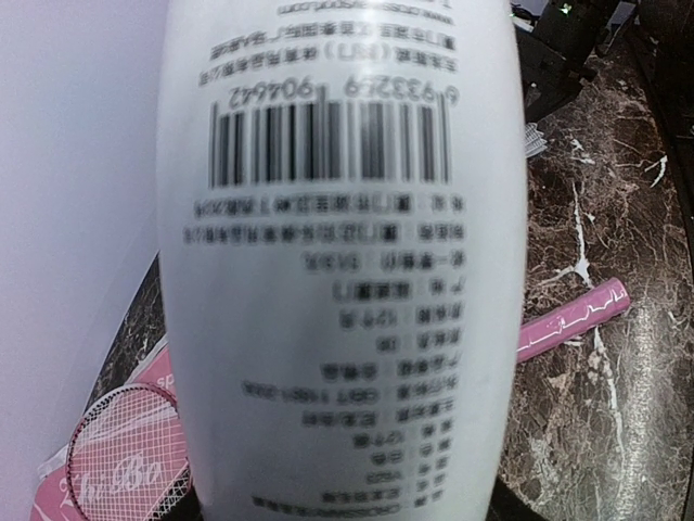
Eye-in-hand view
### Which one's further back, point column 58, row 442 or point column 304, row 332?
point column 58, row 442

### How much further from the camera does point column 172, row 406 appear to be than point column 311, row 421? (in meters) Just the number.
0.318

### What is the depth value of point column 562, row 399? (in meters) Just the number.
0.234

### Checking: how far is point column 97, row 32 from my camera right now? (in meters) Just the number.
0.441

### Does point column 537, row 38 fall at a range of less than 0.1 m from the camera? True or false?
false

### Estimate the true distance between point column 311, row 421 and point column 537, row 38. (in meters) Just the number.
0.340

